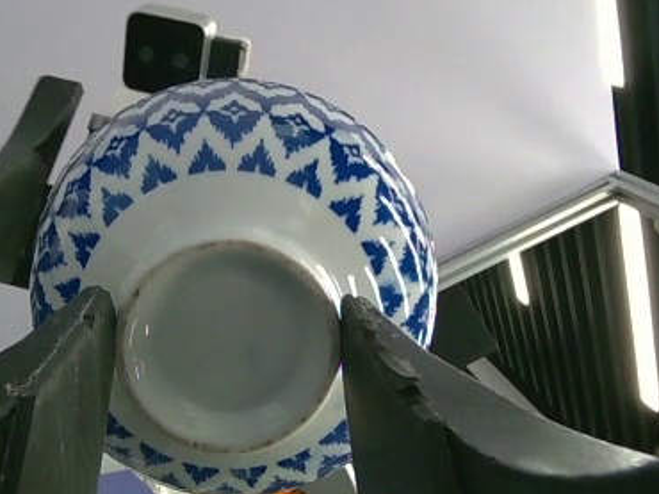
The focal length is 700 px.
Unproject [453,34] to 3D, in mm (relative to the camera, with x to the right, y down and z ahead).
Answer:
(151, -262, 871)

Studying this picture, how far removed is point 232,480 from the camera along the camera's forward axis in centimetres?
16.1

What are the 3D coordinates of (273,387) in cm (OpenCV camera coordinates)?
(-1.2, 2.9, 14.3)

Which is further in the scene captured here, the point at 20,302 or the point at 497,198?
the point at 497,198

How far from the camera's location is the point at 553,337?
4.11 metres

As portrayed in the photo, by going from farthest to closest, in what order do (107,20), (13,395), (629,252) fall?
(629,252), (107,20), (13,395)

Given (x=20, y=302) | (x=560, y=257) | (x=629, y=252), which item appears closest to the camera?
(x=20, y=302)

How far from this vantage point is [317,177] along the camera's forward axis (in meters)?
0.15

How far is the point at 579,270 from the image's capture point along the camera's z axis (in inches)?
141.20

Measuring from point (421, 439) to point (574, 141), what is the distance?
1006mm

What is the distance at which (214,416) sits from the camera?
14.2 centimetres

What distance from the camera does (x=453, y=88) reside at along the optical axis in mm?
903

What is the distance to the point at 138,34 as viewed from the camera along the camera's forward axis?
33.7cm

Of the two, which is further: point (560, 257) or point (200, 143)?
point (560, 257)

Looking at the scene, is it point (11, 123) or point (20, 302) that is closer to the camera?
point (11, 123)

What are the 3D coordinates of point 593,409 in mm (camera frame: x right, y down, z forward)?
(1422, 877, 4007)

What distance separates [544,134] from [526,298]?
3.34 metres

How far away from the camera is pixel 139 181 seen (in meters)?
0.14

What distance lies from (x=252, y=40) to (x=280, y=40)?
0.03 m

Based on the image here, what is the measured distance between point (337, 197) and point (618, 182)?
0.94m

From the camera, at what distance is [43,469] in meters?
0.08

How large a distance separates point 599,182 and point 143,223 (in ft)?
3.27

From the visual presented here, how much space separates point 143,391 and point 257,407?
2.4cm
